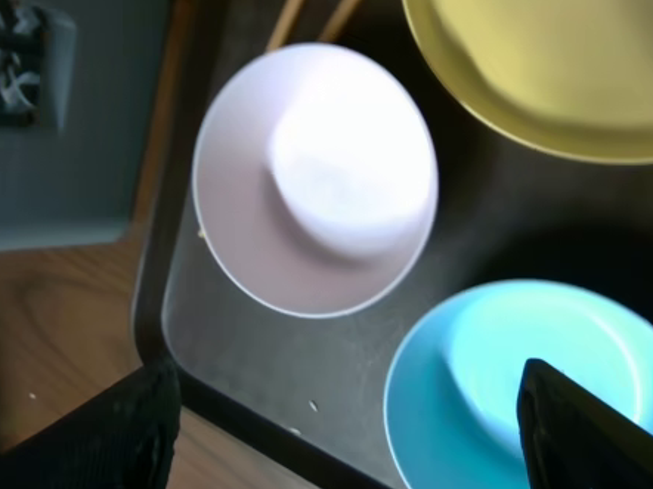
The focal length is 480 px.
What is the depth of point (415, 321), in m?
0.248
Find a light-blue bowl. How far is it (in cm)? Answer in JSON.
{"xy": [451, 458], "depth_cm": 22.4}
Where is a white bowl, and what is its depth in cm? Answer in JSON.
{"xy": [315, 180], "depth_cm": 25.9}
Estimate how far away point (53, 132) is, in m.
0.252
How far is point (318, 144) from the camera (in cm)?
25.6
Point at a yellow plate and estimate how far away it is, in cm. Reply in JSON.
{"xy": [602, 145], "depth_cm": 19.9}
